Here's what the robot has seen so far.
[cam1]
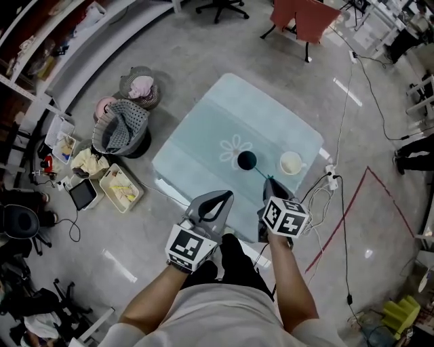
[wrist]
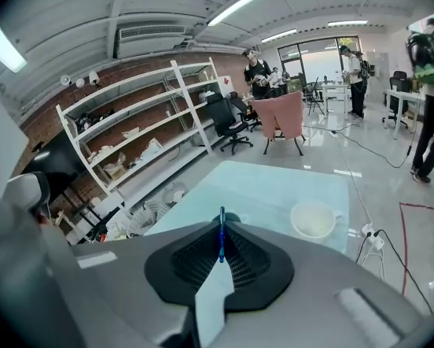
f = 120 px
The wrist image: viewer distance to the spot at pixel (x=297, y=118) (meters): 1.16
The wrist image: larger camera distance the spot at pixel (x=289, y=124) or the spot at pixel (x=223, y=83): spot at pixel (x=223, y=83)
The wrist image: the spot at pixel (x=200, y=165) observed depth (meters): 2.26
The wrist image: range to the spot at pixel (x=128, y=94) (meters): 1.72
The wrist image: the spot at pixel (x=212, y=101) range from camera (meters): 2.15
